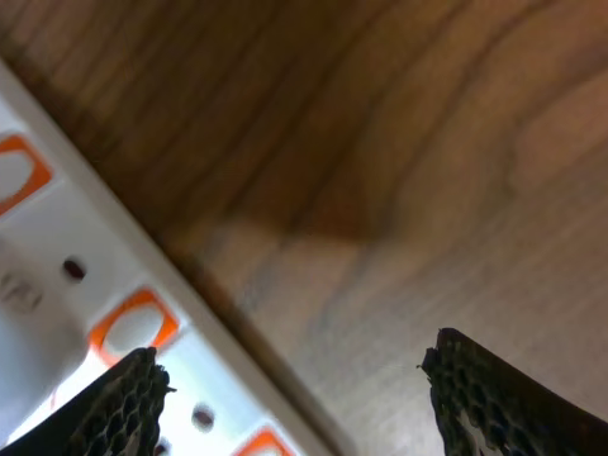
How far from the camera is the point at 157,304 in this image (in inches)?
4.65

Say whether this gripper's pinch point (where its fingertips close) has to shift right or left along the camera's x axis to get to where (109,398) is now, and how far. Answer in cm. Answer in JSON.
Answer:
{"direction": "left", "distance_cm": 2.9}

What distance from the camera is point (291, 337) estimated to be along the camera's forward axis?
0.14 metres

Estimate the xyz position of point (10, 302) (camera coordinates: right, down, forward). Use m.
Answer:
(-0.064, 0.016, 0.085)

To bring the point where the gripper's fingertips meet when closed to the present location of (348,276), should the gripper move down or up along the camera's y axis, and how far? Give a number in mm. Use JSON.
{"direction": "up", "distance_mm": 18}

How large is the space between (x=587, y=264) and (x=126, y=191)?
0.15 metres

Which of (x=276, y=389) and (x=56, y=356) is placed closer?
(x=56, y=356)

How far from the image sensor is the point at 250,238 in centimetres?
13.4

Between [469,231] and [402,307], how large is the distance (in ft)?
0.11

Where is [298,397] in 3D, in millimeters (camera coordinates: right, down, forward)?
(-2, 58, 141)

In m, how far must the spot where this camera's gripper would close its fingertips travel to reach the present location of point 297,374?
0.05

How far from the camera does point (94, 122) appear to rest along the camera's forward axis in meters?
0.13

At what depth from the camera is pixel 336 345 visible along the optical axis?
139 millimetres

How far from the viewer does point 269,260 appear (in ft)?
0.44

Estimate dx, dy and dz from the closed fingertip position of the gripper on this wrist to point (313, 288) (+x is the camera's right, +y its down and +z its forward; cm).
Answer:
(0.9, -1.5, 4.1)

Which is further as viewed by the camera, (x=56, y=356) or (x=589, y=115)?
(x=589, y=115)

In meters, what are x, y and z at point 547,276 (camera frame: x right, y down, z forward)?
(0.078, 0.016, 0.135)

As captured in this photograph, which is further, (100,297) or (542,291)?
(542,291)

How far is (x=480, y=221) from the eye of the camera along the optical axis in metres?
0.13

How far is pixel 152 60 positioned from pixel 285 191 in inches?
2.31

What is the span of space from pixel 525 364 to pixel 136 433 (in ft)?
0.40

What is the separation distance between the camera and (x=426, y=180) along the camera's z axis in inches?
5.17

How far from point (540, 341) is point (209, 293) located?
0.11m

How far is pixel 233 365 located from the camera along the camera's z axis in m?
0.13

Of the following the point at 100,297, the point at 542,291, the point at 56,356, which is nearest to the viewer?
the point at 56,356

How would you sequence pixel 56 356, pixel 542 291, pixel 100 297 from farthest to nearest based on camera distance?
pixel 542 291 → pixel 100 297 → pixel 56 356
